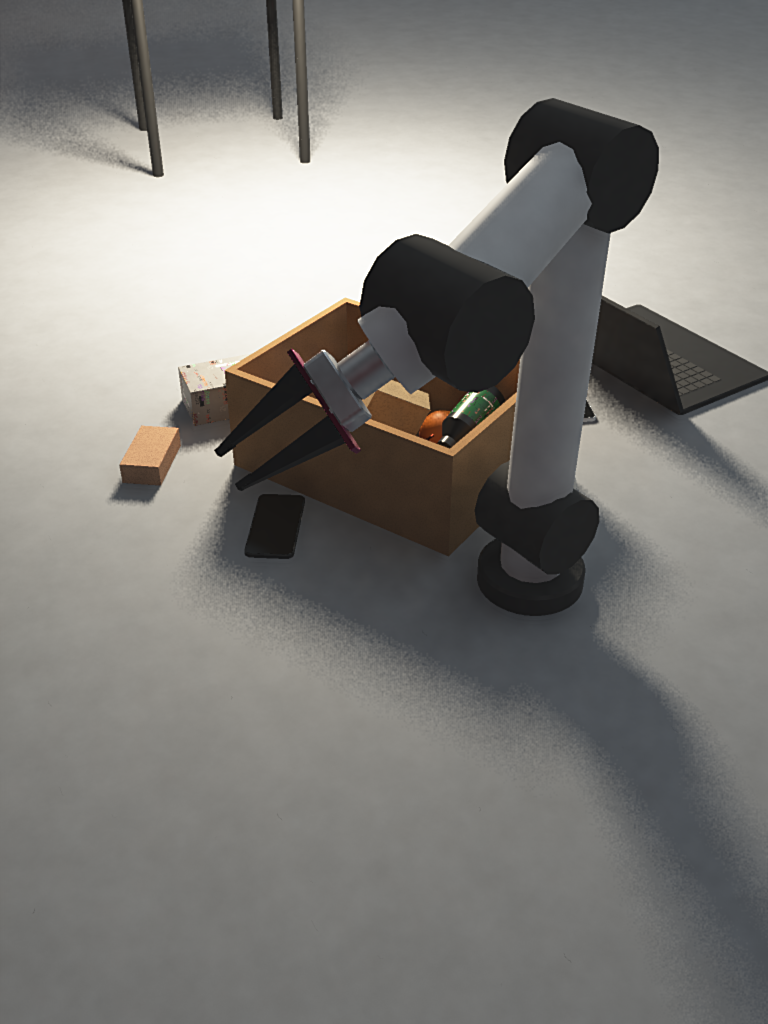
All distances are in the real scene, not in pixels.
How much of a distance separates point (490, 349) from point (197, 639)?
24.62 inches

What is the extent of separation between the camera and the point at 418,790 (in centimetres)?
120.7

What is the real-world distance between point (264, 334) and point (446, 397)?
0.47 metres

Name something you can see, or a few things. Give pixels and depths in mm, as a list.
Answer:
- phone (275, 526): 1578 mm

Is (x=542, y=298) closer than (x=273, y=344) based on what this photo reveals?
Yes

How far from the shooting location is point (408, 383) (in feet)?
3.24

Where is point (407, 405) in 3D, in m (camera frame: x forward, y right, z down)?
(1.645, 0.035, -0.161)

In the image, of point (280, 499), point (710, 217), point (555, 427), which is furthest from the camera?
point (710, 217)

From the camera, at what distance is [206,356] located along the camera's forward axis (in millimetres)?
2002

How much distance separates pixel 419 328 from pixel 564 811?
0.56 m

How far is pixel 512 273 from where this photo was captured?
100.2 centimetres

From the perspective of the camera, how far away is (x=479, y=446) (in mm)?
1493

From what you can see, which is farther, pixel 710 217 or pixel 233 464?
pixel 710 217

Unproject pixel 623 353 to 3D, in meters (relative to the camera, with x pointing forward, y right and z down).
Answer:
(1.840, 0.404, -0.268)

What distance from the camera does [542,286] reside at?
120.3 cm

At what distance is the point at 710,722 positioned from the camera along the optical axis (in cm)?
128.6

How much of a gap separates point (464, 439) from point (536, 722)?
396 millimetres

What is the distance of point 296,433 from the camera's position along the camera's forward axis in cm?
159.3
